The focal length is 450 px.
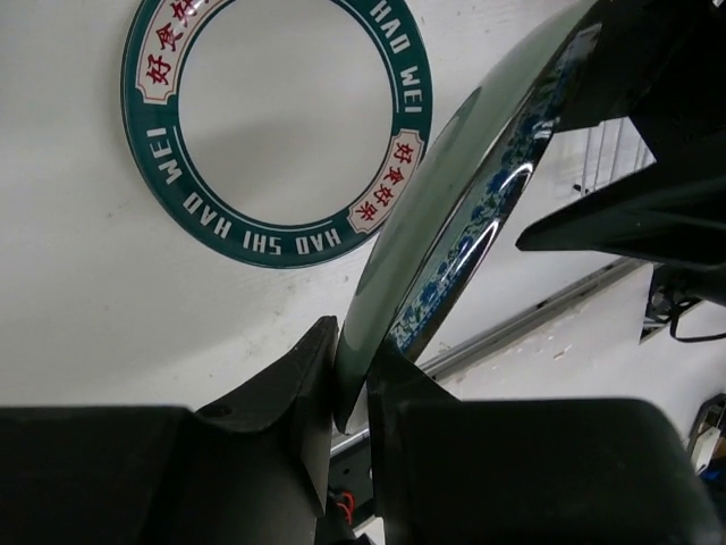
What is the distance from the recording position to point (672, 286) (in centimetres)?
59.9

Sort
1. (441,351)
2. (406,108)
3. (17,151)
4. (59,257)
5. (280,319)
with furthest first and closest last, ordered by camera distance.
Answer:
(441,351)
(280,319)
(406,108)
(59,257)
(17,151)

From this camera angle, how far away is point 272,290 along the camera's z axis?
30.5 cm

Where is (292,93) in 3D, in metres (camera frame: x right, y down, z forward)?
(-0.043, -0.107, 0.255)

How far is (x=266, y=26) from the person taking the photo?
235 millimetres

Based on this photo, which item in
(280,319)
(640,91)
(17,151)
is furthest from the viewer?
(280,319)

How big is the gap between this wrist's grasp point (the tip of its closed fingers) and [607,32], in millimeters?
135

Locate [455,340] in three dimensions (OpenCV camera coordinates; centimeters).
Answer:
(8.5, 5.8, 42.3)

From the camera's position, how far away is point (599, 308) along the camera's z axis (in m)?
0.534

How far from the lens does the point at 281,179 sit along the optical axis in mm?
270

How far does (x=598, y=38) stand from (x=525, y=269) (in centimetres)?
30.6

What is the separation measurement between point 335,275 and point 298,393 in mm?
244

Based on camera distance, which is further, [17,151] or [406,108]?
[406,108]

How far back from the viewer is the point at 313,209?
0.287 metres

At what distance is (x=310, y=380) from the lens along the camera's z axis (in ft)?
0.300

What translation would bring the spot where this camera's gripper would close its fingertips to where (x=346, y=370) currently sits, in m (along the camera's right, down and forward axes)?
(0.001, 0.008, -0.032)

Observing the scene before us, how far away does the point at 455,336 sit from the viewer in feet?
1.380

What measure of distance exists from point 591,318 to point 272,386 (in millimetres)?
534

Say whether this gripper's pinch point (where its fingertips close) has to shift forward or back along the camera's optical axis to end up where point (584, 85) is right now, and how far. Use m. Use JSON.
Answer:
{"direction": "forward", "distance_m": 0.022}

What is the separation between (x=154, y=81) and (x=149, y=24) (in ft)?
0.079

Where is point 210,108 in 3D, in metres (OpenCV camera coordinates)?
(-0.083, -0.091, 0.235)

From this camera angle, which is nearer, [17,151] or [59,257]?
[17,151]

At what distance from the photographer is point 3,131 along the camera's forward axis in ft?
0.668

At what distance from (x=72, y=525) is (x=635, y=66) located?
21.3cm

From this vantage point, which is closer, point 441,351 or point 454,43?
point 454,43

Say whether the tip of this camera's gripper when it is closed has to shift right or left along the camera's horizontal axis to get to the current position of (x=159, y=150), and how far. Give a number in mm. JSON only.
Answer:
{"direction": "left", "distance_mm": 99}

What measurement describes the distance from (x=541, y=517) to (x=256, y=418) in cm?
5.0
